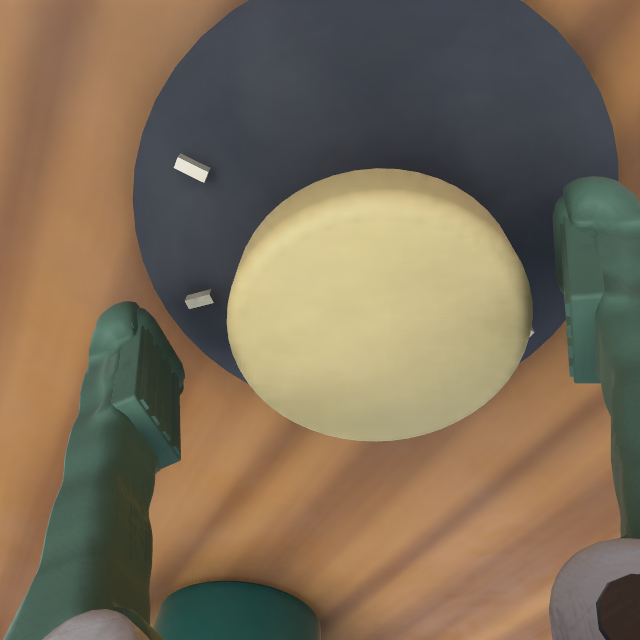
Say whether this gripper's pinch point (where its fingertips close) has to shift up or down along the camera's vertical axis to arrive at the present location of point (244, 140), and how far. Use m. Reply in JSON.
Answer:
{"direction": "up", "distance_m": 0.037}

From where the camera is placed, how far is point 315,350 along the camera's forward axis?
0.11 metres

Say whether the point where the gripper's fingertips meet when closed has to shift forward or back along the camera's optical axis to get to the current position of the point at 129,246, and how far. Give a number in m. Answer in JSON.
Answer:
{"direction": "forward", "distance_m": 0.028}

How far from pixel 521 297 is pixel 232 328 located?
6.0 cm

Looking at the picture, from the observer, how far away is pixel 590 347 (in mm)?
95

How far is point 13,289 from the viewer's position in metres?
0.17

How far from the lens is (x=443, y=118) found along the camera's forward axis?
124 mm

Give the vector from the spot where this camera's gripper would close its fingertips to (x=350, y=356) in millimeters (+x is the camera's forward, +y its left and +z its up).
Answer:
(-22, 0, -16)

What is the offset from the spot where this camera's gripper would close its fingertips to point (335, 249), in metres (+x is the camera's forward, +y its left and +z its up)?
(-0.037, 0.004, 0.006)

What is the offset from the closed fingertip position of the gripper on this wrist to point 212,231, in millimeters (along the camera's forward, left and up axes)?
(8, 37, 17)

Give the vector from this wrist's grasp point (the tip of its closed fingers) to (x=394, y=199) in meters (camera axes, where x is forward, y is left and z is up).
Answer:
(-0.041, -0.006, 0.014)

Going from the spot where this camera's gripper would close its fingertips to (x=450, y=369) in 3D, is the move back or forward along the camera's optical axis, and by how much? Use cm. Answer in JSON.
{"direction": "back", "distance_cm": 2.1}

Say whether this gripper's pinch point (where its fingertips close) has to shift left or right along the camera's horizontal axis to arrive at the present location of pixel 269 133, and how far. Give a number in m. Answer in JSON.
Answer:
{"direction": "left", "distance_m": 0.019}

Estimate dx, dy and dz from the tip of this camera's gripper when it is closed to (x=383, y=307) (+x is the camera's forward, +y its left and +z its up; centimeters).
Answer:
(-3.0, -0.6, -0.5)

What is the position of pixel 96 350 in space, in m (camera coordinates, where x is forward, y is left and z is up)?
(0.128, 0.055, -0.007)

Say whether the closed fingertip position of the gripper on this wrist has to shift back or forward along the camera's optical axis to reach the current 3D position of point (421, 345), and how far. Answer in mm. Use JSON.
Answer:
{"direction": "back", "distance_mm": 24}

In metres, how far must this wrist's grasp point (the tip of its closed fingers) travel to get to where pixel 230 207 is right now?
0.04

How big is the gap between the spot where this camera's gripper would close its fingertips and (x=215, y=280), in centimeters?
4.2

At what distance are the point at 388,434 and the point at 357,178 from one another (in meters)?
0.06

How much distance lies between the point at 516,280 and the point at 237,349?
6.0cm
